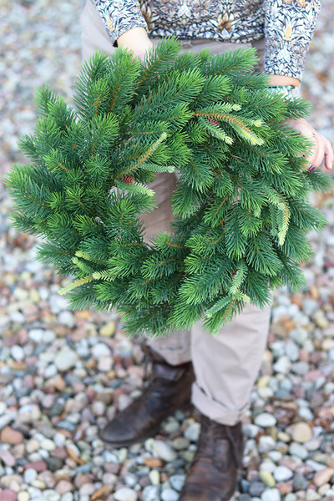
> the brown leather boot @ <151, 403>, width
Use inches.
About 3.3 inches.
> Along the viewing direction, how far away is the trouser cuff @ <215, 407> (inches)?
About 66.1 inches.
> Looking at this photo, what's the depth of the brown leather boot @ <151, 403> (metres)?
About 1.837 metres.
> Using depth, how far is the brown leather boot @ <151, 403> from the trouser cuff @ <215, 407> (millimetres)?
About 219 millimetres.
